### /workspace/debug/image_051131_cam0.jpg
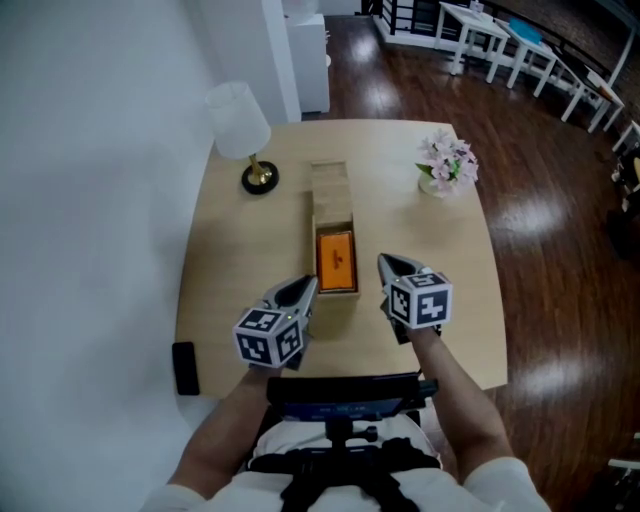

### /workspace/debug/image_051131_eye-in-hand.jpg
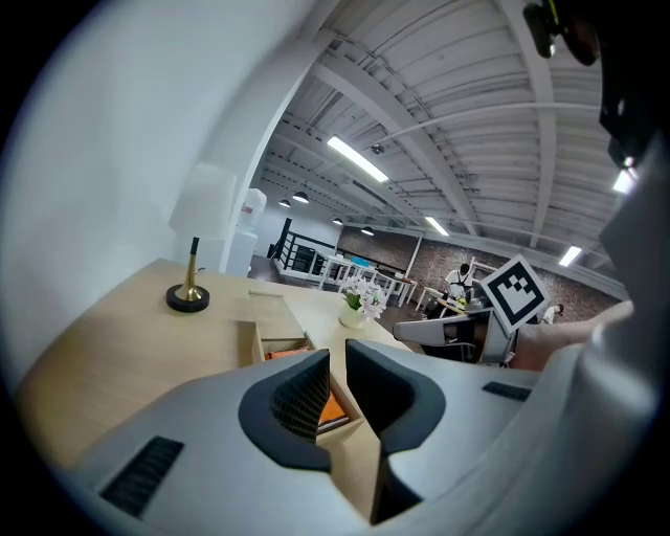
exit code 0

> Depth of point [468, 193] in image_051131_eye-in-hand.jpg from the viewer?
2.46 m
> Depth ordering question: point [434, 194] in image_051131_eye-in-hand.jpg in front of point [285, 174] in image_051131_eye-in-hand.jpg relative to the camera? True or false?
true
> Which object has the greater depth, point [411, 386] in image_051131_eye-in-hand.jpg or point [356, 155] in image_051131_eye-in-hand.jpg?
point [356, 155] in image_051131_eye-in-hand.jpg
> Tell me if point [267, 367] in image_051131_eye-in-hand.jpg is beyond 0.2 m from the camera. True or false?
false
